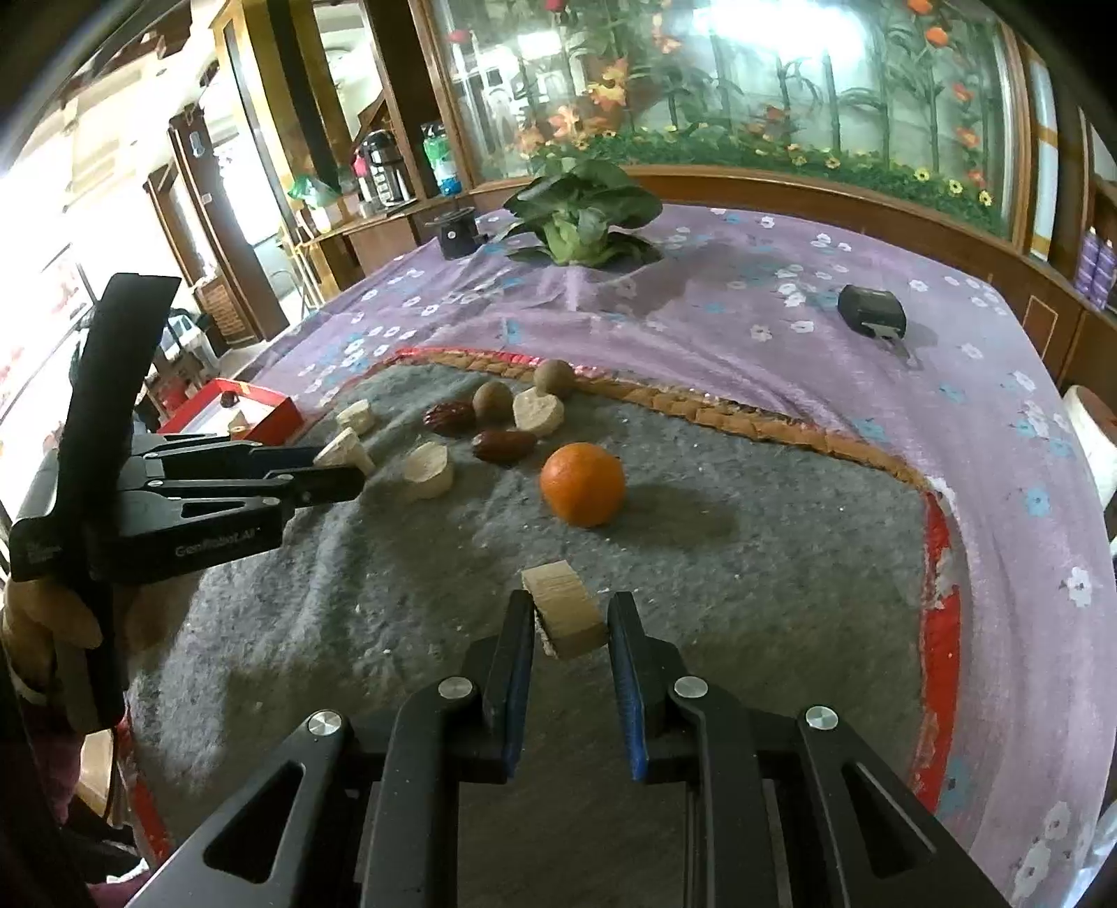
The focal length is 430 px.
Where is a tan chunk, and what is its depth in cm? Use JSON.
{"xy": [567, 619], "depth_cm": 11.2}
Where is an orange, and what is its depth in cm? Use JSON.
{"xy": [583, 477], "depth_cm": 16.3}
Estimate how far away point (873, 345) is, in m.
0.237
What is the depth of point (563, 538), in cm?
18.1
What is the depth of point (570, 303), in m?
0.318
